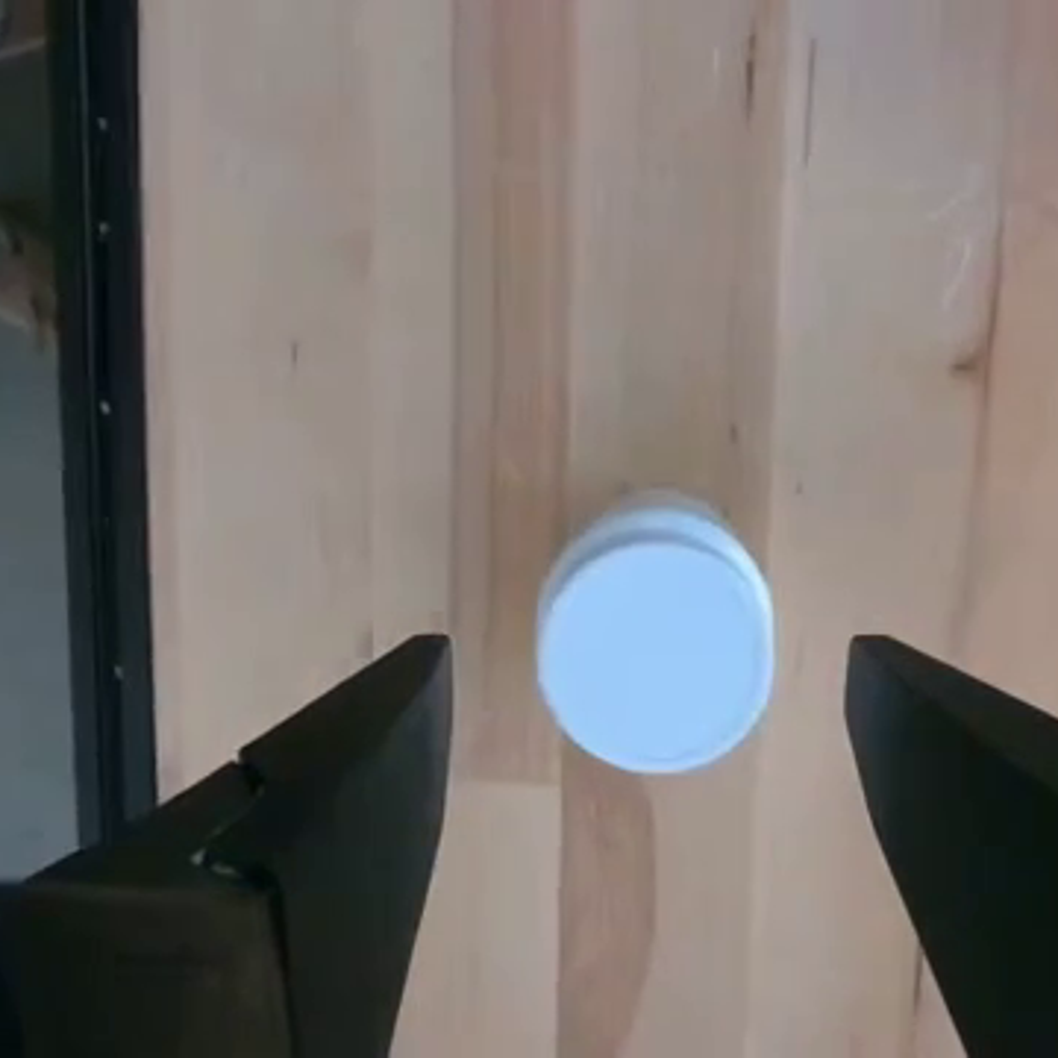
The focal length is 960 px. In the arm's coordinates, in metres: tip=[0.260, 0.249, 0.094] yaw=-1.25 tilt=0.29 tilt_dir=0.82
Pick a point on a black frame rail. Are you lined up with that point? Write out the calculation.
Black frame rail: pixel (101, 383)
Going straight down, the gripper lands at: (684, 626)
Error right in the picture: about -0.136 m
Error up in the picture: about 0.039 m
Picture right, in the arm's axes = (cos(yaw), sin(yaw)) = (cos(-1.25), sin(-1.25)) = (0.315, -0.949)
Picture up, in the arm's axes = (-sin(yaw), cos(yaw)) = (0.949, 0.315)
Move = error right * picture right + error up * picture up = -0.136 * (0.315, -0.949) + 0.039 * (0.949, 0.315) = (-0.006, 0.141) m
Goal = tip + move = (0.260, 0.249) + (-0.006, 0.141) = (0.254, 0.390) m
Length of the move = sqrt((-0.006)^2 + 0.141^2) = 0.141 m
Lined up (within 0.02 m)? 0.141 >= 0.02, so no
